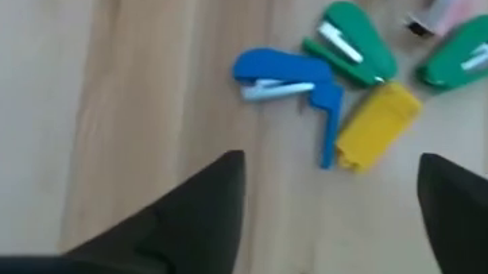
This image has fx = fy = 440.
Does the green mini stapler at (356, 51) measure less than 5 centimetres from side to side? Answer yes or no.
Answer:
yes
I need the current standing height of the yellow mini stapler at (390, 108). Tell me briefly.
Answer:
It stands 2.2 centimetres high.
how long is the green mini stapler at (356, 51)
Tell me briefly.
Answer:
It's about 3.6 centimetres long.
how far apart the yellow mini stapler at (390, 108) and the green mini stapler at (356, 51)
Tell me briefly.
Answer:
2.7 centimetres or so.
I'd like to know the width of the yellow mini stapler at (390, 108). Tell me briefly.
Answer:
I'd put it at 1.7 centimetres.
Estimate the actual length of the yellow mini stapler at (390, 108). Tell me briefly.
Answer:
Roughly 4.0 centimetres at its longest.
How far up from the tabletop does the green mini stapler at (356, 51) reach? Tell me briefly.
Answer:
It's 1.5 centimetres tall.
